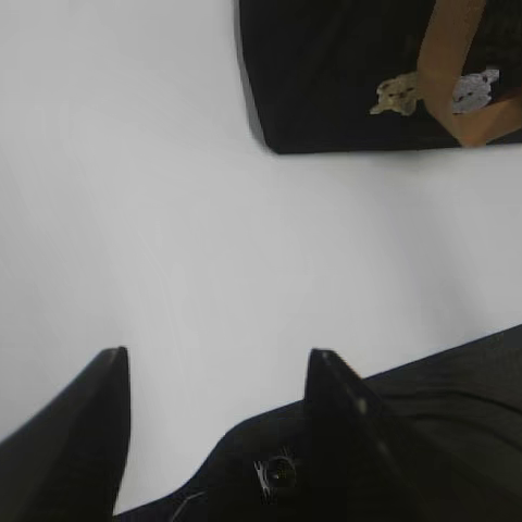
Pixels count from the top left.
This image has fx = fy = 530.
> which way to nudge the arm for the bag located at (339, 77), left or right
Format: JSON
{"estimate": "right"}
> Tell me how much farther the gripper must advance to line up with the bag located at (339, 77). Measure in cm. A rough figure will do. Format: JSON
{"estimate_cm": 21}
